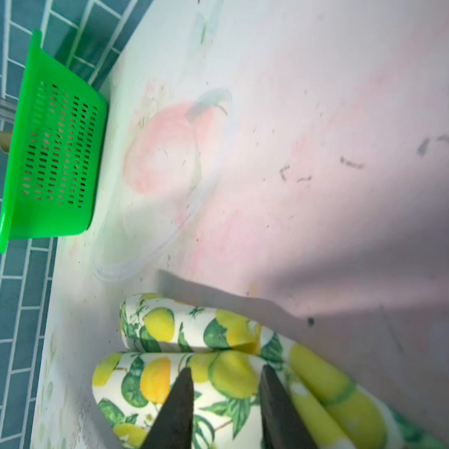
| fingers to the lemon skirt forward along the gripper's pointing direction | 3 centimetres |
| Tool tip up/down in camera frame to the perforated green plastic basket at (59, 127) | Up |
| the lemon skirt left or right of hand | Left |
